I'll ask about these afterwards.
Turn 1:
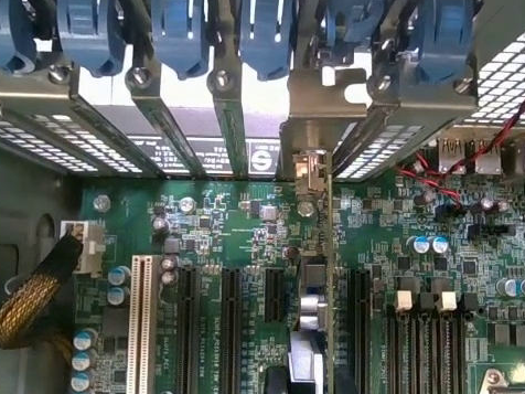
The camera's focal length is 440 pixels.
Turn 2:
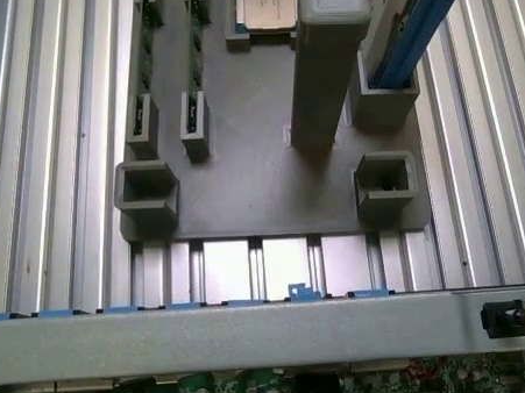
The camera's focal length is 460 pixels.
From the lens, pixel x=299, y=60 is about 8.8 in away.
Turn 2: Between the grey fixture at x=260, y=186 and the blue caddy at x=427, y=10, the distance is 5.8 in.
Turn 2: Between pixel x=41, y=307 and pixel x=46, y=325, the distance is 7.6 in.
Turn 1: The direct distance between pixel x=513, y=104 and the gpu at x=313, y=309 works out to 4.3 in.
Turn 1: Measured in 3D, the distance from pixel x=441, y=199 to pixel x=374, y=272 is 2.0 in.
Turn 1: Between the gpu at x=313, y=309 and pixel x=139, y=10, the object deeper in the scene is the gpu at x=313, y=309.
